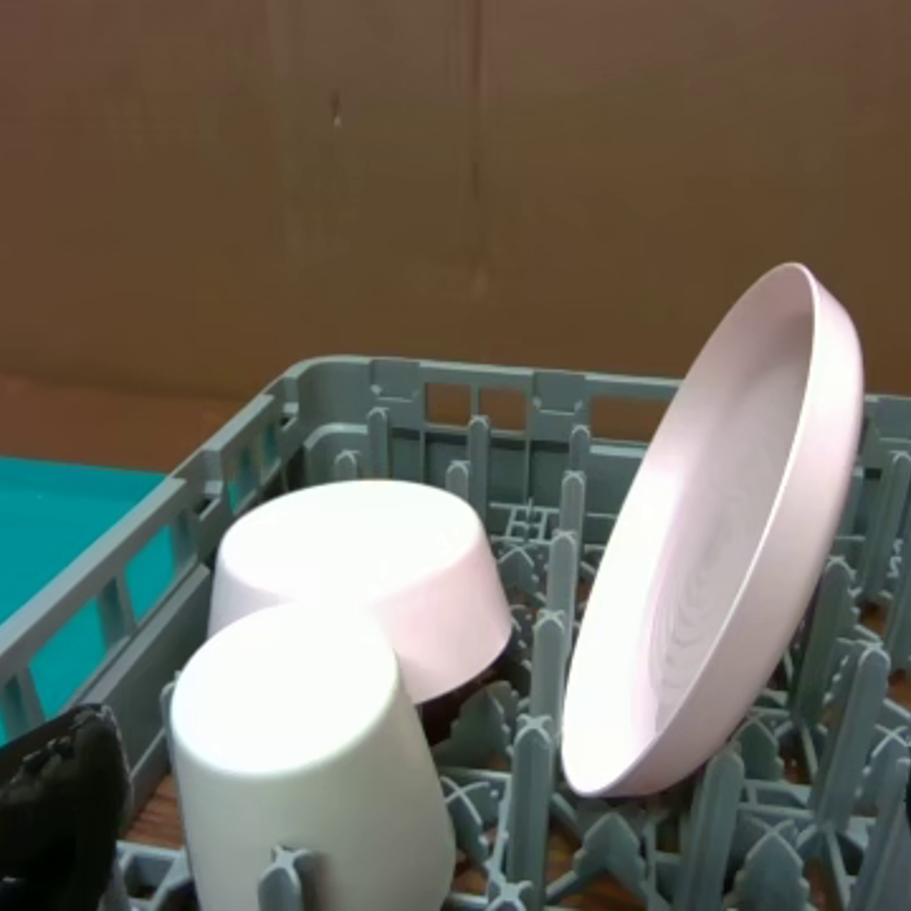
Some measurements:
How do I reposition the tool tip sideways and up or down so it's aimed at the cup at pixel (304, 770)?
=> left: 1.9 inches / down: 3.0 inches
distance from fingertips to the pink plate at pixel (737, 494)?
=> roughly 9.3 inches
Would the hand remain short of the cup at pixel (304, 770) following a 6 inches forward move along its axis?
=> no
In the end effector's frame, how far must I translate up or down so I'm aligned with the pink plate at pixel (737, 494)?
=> down: 2.9 inches
